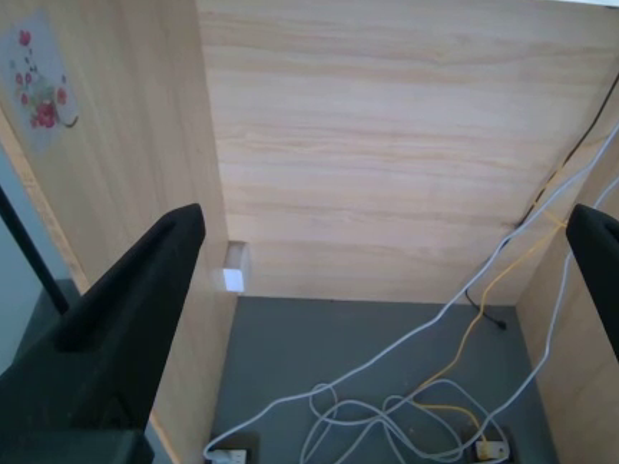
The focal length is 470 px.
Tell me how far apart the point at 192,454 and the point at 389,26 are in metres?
0.77

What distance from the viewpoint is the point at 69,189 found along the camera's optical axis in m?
0.40

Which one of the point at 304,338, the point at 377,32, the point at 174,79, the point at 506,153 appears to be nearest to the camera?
the point at 174,79

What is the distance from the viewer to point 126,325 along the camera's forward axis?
0.301 ft

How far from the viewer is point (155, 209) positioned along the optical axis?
1.935 feet

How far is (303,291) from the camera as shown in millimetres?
1169

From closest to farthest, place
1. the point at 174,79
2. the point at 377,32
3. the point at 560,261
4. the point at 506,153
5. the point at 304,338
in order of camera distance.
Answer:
the point at 174,79 < the point at 377,32 < the point at 506,153 < the point at 560,261 < the point at 304,338

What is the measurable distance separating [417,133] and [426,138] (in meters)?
0.02

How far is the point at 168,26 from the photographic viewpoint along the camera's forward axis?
23.91 inches

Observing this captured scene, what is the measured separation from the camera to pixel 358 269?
111.3 centimetres

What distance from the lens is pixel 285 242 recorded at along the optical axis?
105.4 centimetres

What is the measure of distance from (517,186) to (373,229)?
0.997ft

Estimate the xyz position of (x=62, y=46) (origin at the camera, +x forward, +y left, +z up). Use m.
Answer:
(0.378, 0.179, 0.136)

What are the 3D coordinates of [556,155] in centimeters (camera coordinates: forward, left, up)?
(87.3, -46.5, 14.3)

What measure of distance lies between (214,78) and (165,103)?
0.662 feet

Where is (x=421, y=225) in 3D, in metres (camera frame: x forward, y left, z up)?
(1.009, -0.241, 0.011)

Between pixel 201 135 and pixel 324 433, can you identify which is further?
pixel 324 433

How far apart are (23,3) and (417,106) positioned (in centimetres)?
60.9

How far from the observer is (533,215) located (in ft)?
3.17

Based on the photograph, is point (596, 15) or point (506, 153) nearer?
point (596, 15)

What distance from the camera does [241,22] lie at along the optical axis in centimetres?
72.9

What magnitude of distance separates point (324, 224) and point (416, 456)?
51.1 cm

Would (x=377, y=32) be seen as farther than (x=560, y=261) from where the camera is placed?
No
